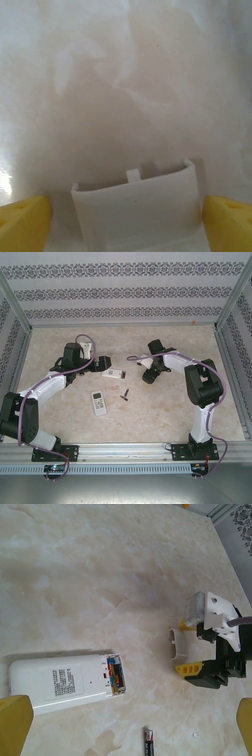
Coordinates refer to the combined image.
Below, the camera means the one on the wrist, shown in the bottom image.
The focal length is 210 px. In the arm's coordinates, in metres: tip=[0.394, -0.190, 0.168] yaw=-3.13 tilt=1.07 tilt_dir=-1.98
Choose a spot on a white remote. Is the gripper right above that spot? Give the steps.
White remote: at (66, 682)
Where the gripper would land: (42, 722)
Error right in the picture ≈ 0.011 m
Error up in the picture ≈ 0.037 m
Picture right, in the arm's axes = (cos(yaw), sin(yaw)) = (cos(-3.13), sin(-3.13)) = (-1.000, -0.012)
Picture up, in the arm's axes = (-sin(yaw), cos(yaw)) = (0.012, -1.000)
Move = error right * picture right + error up * picture up = 0.011 * (-1.000, -0.012) + 0.037 * (0.012, -1.000) = (-0.011, -0.037) m
New position = tip + move = (0.394, -0.190) + (-0.011, -0.037) = (0.383, -0.227) m
Length of the move = sqrt((-0.011)^2 + (-0.037)^2) = 0.039 m
Lined up (within 0.02 m)? 0.039 >= 0.02, so no
